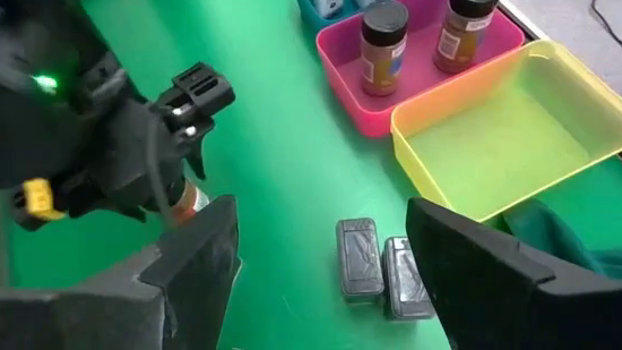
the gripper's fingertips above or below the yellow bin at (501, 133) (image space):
below
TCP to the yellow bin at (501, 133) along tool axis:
28 cm
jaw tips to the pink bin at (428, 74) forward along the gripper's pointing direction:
35 cm
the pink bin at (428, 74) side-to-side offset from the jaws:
right by 15 cm
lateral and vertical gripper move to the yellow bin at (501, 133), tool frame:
right by 21 cm, down by 7 cm
